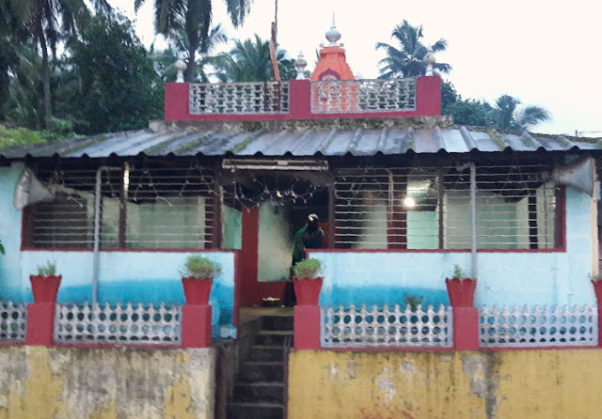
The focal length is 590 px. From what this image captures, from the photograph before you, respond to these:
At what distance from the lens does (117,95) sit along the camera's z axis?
20203 mm

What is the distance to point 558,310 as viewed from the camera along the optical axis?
7332 millimetres

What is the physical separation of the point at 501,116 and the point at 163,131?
3521 cm

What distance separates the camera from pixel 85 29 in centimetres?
2172

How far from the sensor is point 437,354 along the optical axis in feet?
23.5

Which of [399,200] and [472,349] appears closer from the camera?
[472,349]

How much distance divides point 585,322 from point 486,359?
1.40 metres

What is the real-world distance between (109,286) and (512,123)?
3811cm

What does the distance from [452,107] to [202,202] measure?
2462cm

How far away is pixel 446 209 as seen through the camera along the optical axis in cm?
1027

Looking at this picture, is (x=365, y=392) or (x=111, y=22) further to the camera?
(x=111, y=22)

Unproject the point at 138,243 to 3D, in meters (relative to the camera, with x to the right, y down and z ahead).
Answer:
(-2.91, 0.62, 10.63)

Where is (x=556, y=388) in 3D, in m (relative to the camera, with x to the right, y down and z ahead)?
(3.08, 2.16, 7.15)

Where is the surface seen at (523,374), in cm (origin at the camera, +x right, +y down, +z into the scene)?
(268, 199, 714)

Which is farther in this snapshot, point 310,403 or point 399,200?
point 399,200

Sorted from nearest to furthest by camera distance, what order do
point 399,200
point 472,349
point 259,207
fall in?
point 472,349, point 399,200, point 259,207

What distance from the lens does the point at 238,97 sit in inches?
426

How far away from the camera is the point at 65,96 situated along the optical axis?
24.9 metres

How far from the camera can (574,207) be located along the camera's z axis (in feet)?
26.8

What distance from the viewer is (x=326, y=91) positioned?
10.5 m

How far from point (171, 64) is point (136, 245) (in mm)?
21221

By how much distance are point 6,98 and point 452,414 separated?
17.1 metres

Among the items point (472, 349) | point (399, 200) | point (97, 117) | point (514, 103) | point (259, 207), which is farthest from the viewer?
point (514, 103)
